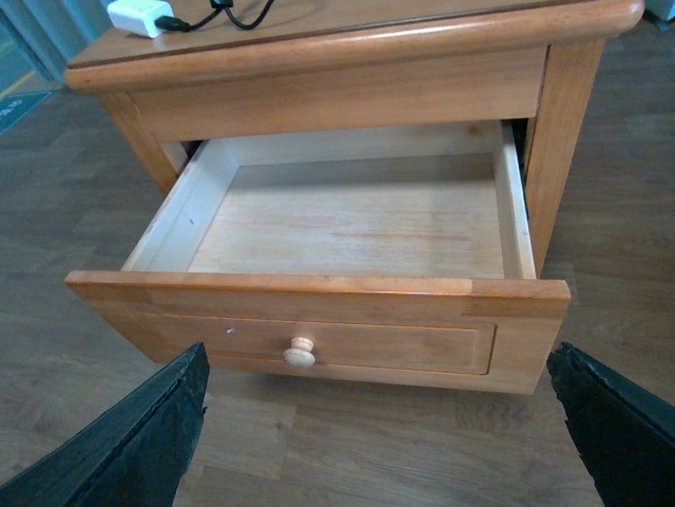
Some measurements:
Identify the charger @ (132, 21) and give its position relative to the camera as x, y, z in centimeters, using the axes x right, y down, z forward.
(-19.2, -22.1, 38.8)
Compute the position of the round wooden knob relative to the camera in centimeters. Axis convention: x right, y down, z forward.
(-3.1, 7.6, 32.6)
